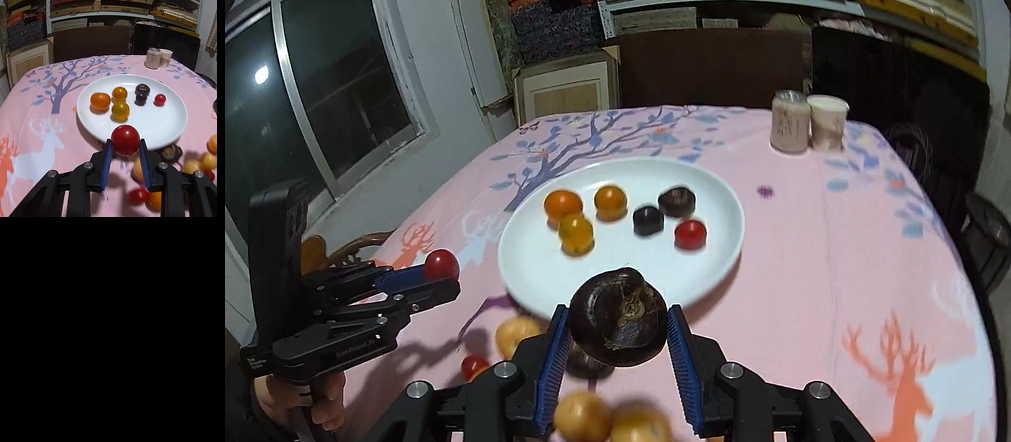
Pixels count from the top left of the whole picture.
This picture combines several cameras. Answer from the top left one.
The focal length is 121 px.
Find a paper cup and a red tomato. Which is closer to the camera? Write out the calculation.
Paper cup: pixel (165, 58), depth ≈ 50.5 cm
Red tomato: pixel (125, 140), depth ≈ 10.7 cm
Comparison: 10.7 < 50.5
Closer: red tomato
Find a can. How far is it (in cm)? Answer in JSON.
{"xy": [153, 58], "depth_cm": 48.4}
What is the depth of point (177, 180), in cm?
6.2
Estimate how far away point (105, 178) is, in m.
0.076
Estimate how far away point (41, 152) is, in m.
0.187
